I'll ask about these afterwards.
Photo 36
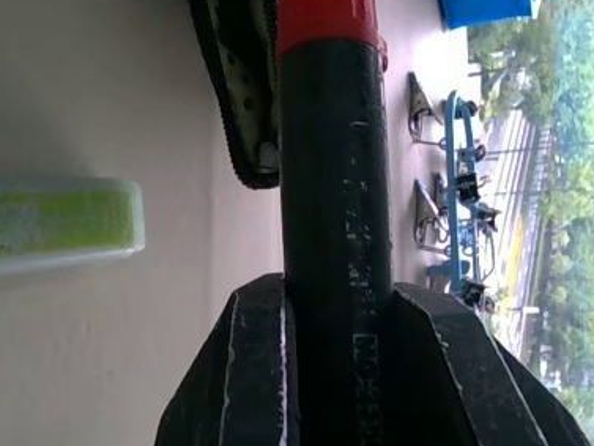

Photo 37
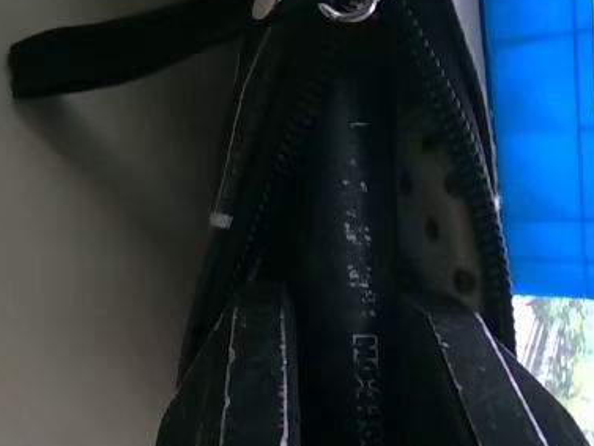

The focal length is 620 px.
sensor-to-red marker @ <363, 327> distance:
8.4 cm
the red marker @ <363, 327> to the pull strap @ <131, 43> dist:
6.0 cm
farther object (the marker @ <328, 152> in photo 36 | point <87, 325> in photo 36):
point <87, 325> in photo 36
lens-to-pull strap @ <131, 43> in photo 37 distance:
10.3 cm
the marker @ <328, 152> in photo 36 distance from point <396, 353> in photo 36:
3.0 cm
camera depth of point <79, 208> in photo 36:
13.0 cm
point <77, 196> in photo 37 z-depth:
10.8 cm
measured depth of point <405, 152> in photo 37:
9.8 cm
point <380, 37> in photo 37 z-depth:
9.5 cm
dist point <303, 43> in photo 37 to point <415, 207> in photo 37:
3.0 cm
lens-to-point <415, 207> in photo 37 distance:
9.8 cm
